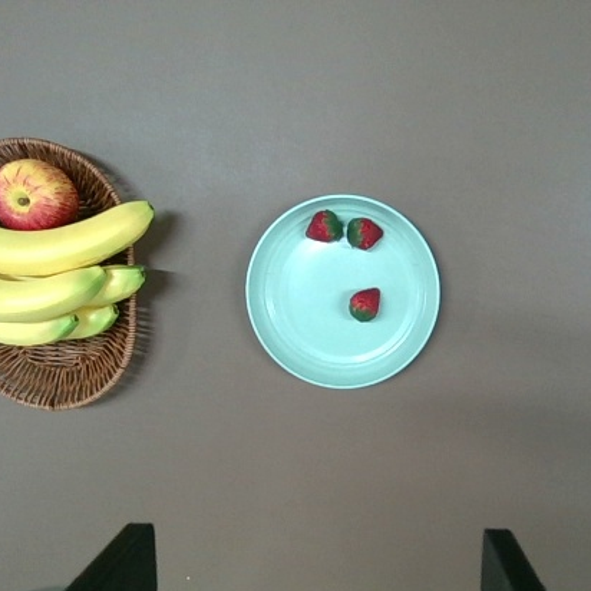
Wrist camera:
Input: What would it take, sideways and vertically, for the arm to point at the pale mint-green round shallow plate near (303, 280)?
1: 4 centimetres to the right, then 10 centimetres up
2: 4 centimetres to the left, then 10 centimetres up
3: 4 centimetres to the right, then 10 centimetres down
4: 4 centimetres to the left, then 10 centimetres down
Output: 2
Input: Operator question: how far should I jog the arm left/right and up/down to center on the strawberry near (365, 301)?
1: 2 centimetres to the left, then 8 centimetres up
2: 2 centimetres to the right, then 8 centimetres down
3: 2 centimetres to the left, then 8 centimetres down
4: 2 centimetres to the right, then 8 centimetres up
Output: 4
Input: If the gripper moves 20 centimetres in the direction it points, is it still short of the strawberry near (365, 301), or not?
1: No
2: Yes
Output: 2
